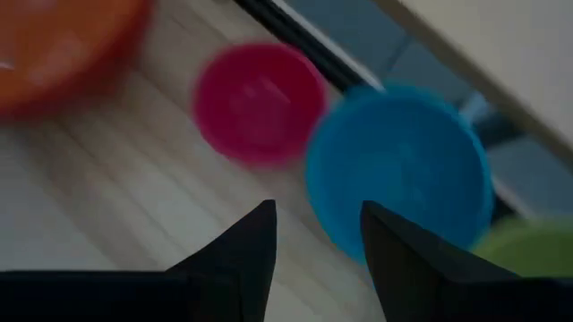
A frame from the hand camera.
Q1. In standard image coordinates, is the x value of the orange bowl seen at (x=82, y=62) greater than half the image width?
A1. no

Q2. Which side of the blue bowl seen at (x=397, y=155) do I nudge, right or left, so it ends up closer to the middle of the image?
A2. right

